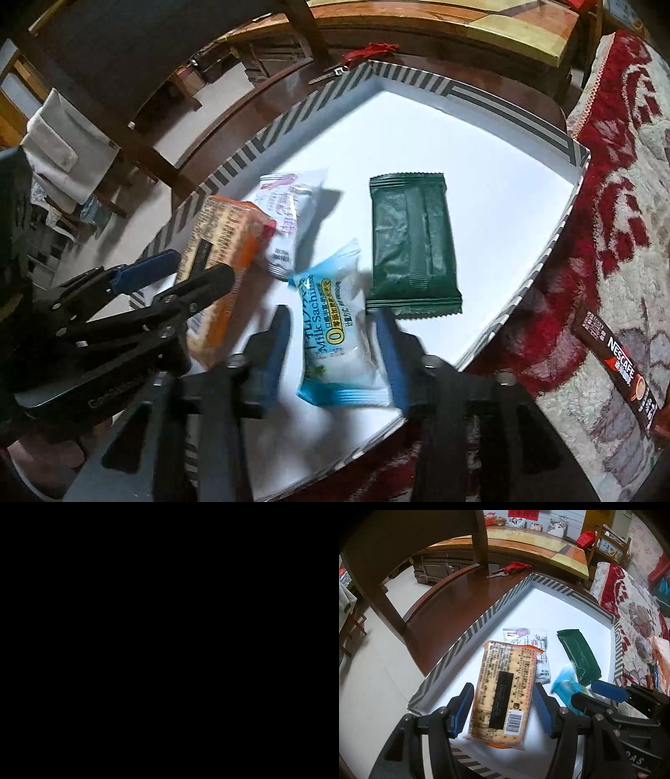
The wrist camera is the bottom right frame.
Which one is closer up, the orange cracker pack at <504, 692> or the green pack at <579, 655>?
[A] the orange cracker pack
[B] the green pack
[A] the orange cracker pack
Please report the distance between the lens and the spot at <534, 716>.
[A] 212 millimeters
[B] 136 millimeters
[B] 136 millimeters
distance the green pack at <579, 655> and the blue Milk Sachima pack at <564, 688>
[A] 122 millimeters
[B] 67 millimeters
[B] 67 millimeters
